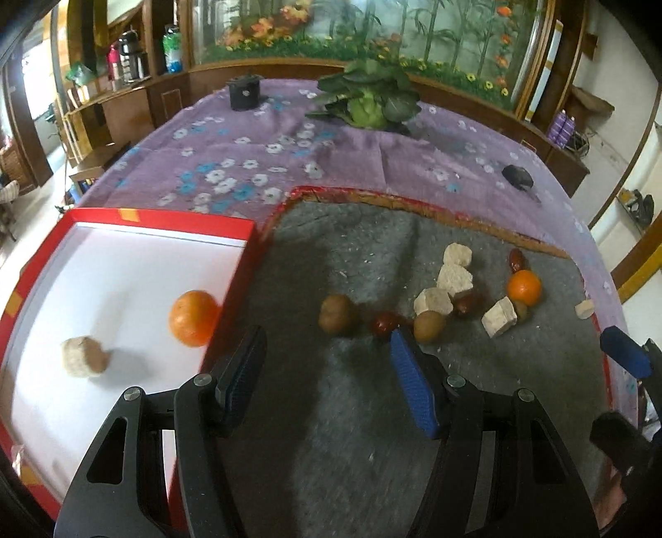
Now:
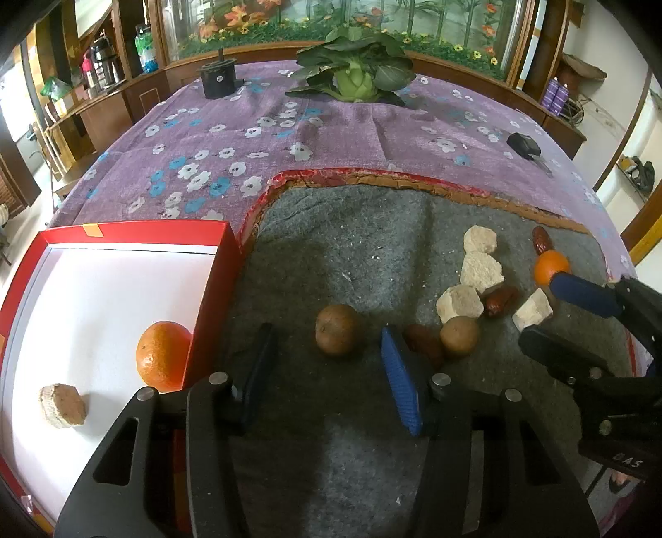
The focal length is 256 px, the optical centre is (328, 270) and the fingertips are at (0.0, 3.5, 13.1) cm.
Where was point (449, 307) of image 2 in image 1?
[422, 303]
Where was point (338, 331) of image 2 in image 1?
[335, 315]
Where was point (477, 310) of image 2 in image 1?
[447, 308]
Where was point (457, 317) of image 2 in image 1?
[428, 311]
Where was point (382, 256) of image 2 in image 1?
[373, 261]
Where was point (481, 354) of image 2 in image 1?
[449, 345]
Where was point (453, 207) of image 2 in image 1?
[438, 227]
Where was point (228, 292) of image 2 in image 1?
[249, 278]
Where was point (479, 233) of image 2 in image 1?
[456, 249]
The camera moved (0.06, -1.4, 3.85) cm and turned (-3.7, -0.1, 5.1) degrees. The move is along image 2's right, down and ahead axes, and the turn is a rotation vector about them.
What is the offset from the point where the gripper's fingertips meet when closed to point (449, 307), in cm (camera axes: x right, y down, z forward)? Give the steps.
Match in image 1: (422, 303)
Lens distortion: too large to triangulate
Depth ≈ 12.7 cm
Right of the camera ≈ 6.6 cm
Down from the camera ≈ 2.0 cm
From the fingertips = (right, down, depth) - fingertips = (6.6, 2.0, 12.7) - (0.0, 3.5, 13.1) = (6.6, -1.5, -0.4) cm
Between the fingers? no
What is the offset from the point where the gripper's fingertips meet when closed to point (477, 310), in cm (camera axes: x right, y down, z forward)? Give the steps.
Match in image 1: (447, 308)
Lens distortion: too large to triangulate
Depth ≈ 12.5 cm
Right of the camera ≈ 8.4 cm
Down from the camera ≈ 2.3 cm
From the fingertips = (right, down, depth) - fingertips = (8.4, 2.3, 12.5) - (0.0, 3.5, 13.1) = (8.4, -1.2, -0.6) cm
Between the fingers? no
